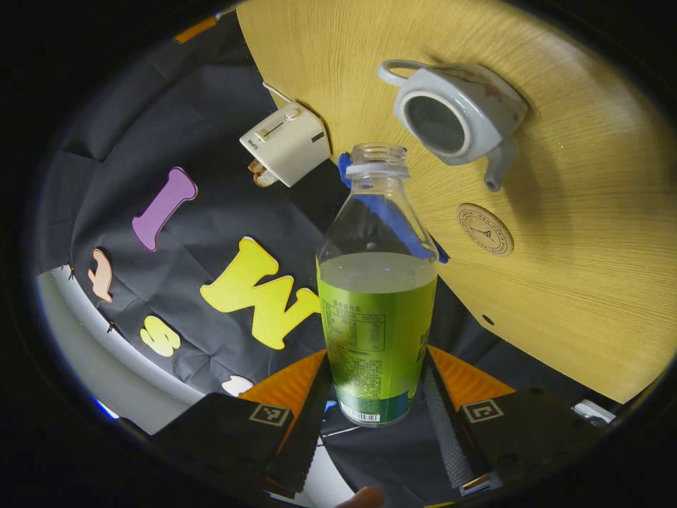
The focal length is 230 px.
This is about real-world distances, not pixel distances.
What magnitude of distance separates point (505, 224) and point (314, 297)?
557mm

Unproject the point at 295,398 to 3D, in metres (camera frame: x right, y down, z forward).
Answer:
(-0.023, 0.076, 0.084)

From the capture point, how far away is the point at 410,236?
92 millimetres

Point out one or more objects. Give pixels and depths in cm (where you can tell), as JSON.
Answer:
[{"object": "round coaster", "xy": [484, 229], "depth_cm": 24.1}, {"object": "open teapot", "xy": [458, 116]}, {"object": "water bottle", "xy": [376, 303]}]

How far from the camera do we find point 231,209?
2.005ft

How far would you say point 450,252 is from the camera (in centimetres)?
41.9

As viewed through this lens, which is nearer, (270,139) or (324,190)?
(270,139)

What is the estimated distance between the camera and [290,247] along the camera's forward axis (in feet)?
2.060

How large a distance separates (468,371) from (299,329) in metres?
0.666

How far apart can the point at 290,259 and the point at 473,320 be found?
2.273 feet

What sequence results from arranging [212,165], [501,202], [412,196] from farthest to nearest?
[212,165]
[412,196]
[501,202]

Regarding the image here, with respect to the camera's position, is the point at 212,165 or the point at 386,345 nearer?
the point at 386,345

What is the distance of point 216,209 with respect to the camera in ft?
2.000

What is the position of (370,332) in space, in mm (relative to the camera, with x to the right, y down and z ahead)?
(13, 38, 90)

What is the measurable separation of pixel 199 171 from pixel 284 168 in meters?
0.402

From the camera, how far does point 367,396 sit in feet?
0.334

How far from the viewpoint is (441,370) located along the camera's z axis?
97 millimetres

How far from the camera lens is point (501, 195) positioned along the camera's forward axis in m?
0.169
